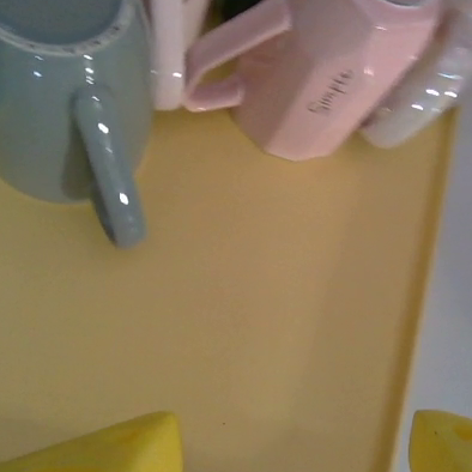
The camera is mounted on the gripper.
If the photo were rotated 90 degrees clockwise, would the pale speckled mug at (443, 56) appear above or below the faceted pink mug at (324, 86)?
[1] above [2] below
Answer: [2]
Which would a vertical shutter slit moving right-to-left across the frame expose first, the upright grey mug at (36, 86) or the pale speckled mug at (443, 56)?
[1] the upright grey mug [2] the pale speckled mug
Answer: [2]
Is the claim 'the upright grey mug at (36, 86) is not on the right side of the photo' correct?
[1] no [2] yes
Answer: [2]
